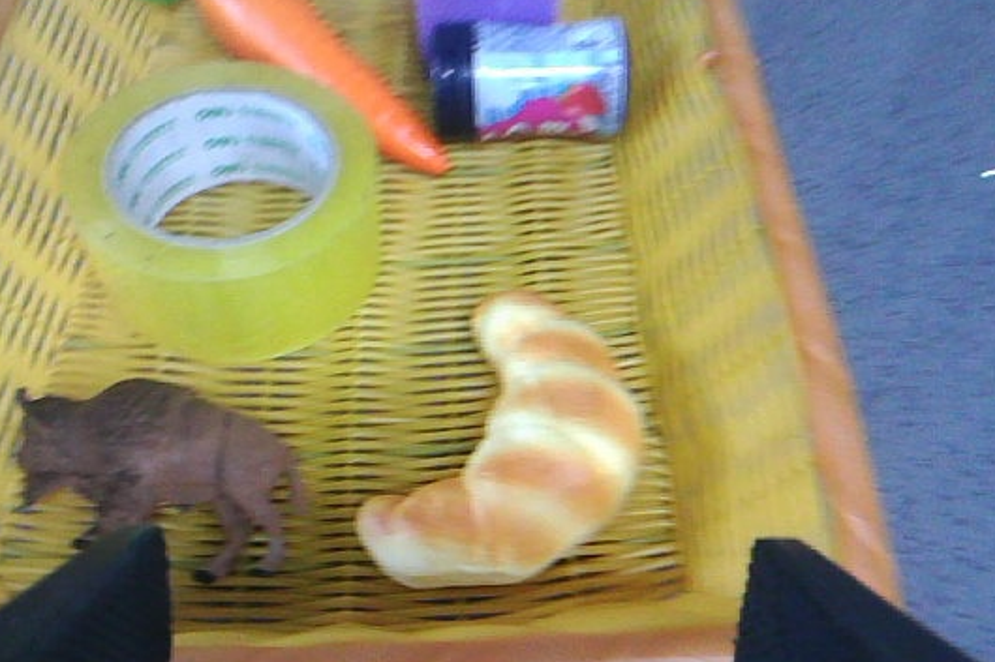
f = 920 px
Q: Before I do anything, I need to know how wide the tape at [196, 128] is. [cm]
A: approximately 11 cm
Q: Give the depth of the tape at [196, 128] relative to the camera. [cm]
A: approximately 37 cm
